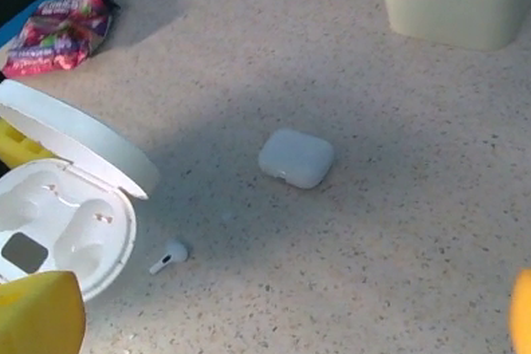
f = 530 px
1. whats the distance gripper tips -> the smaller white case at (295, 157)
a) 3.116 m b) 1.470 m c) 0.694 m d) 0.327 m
d
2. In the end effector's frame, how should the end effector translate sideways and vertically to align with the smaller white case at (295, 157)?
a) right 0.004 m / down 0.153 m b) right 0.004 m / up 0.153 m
a
